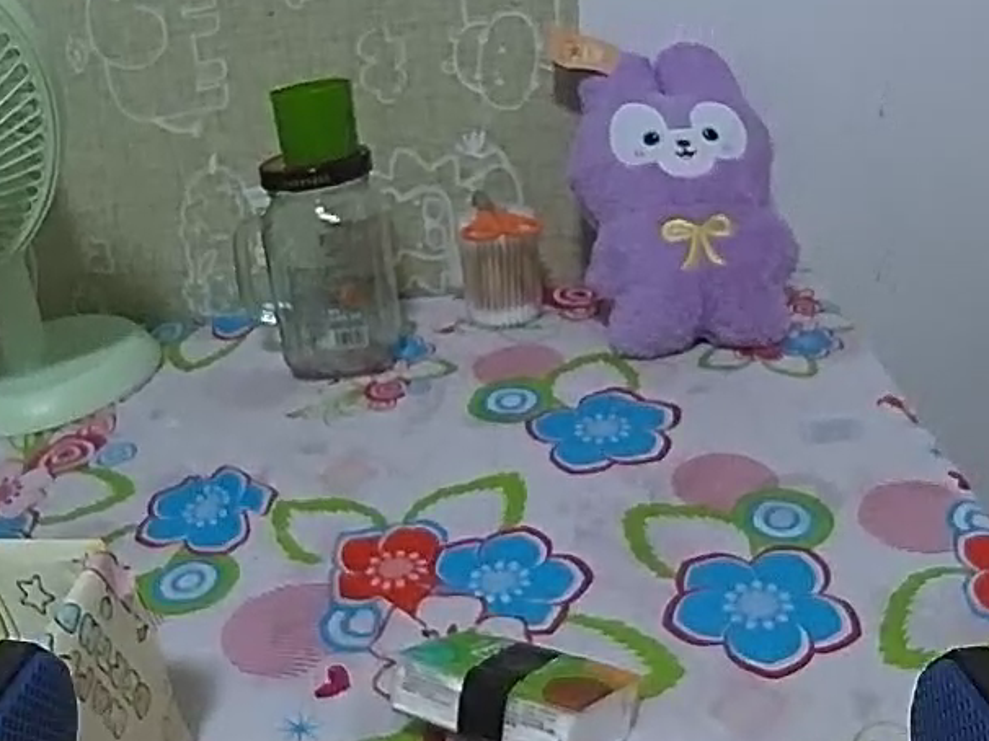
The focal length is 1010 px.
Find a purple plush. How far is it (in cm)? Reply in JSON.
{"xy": [696, 253], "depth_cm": 61.6}
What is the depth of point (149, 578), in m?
0.466
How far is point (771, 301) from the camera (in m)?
0.626
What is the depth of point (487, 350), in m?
0.669
